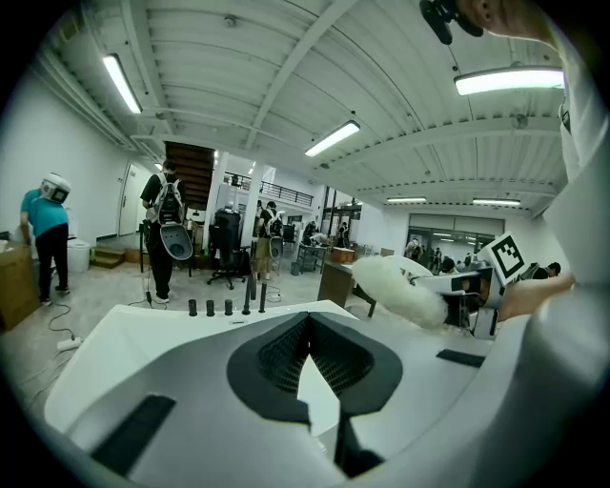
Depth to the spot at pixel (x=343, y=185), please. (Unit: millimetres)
4243

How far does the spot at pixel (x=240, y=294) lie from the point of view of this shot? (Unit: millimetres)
2021

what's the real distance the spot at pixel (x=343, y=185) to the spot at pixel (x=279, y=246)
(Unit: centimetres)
294.3

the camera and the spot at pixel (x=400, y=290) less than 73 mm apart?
No.

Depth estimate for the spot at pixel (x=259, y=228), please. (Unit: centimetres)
270.5

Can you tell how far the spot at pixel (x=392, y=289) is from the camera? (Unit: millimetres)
183

